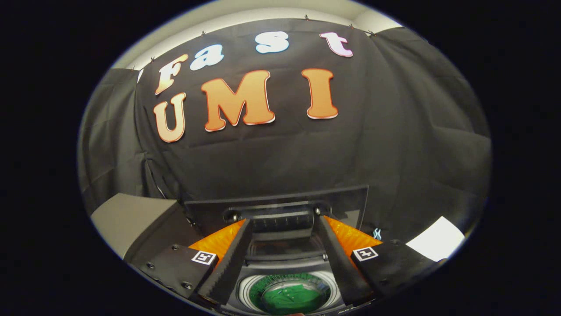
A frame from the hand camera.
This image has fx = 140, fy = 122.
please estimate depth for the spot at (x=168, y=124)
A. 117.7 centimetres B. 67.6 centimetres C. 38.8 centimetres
B
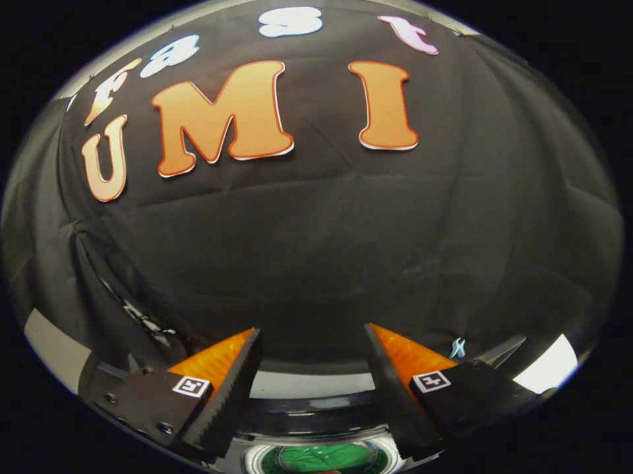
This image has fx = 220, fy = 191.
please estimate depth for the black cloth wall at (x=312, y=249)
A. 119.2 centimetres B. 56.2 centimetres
B
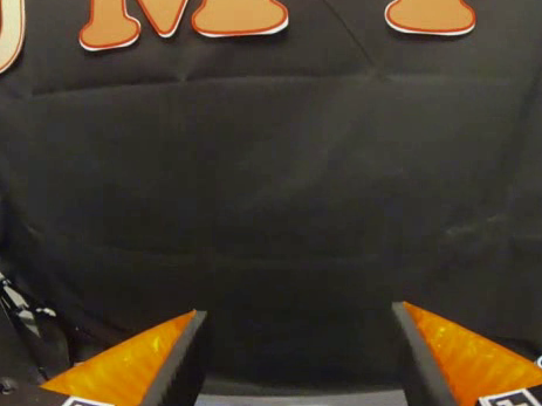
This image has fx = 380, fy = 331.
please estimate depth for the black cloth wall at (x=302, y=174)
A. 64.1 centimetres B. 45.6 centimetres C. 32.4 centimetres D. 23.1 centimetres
A
